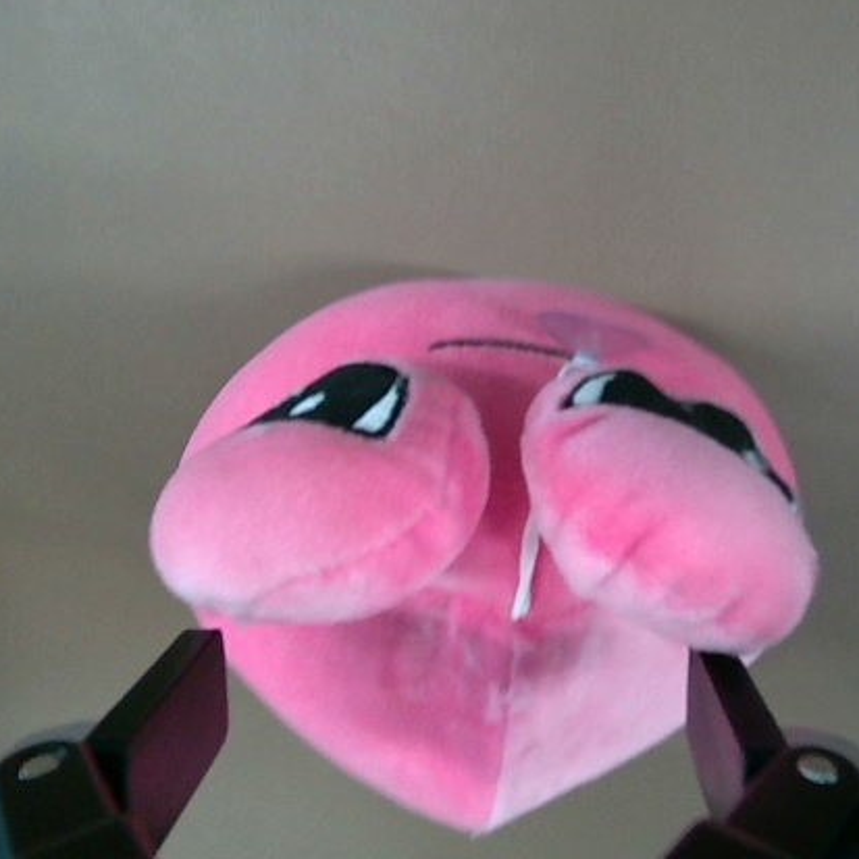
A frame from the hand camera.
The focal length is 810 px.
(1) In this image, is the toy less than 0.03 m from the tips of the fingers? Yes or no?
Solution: no
